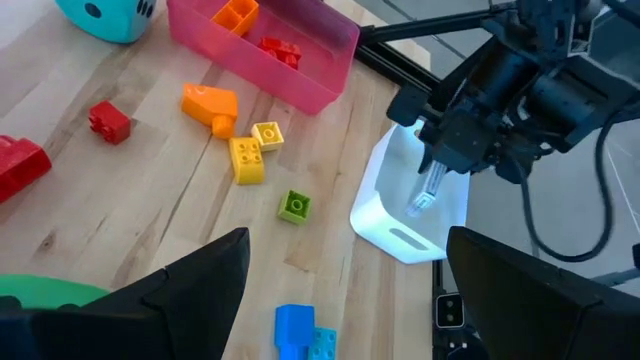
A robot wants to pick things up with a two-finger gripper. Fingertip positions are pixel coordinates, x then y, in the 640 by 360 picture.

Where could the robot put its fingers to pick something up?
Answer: [[81, 107], [138, 148]]

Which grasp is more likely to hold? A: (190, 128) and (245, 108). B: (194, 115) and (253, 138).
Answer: A

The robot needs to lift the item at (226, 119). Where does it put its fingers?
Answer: [[198, 138], [247, 117]]

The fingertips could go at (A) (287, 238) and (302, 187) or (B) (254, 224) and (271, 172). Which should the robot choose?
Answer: A

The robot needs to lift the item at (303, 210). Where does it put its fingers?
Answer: [[270, 201], [311, 218]]

